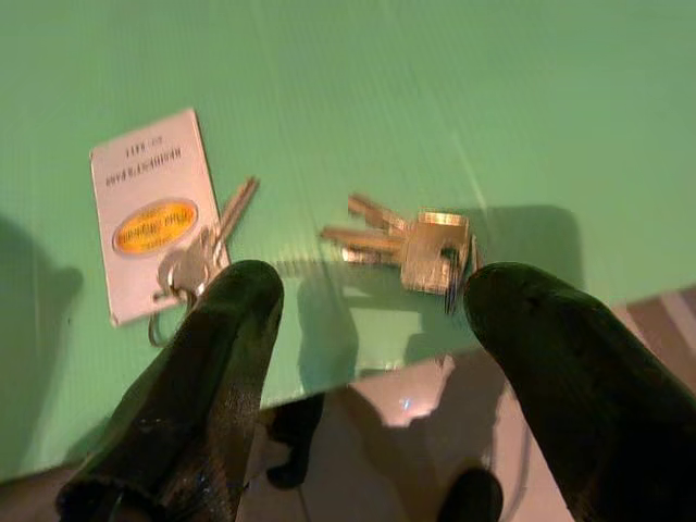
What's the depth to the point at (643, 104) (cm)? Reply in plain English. About 15.2 centimetres from the camera.
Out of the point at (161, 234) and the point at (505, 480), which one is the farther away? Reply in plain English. The point at (505, 480), I'd say.
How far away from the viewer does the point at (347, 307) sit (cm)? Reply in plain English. That's 15.9 centimetres.
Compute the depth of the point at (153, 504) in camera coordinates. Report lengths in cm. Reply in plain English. I'd estimate 4.9 centimetres.
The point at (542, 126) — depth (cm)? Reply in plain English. Roughly 15.9 centimetres.
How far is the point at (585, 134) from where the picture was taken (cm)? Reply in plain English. I'd say 15.5 centimetres.
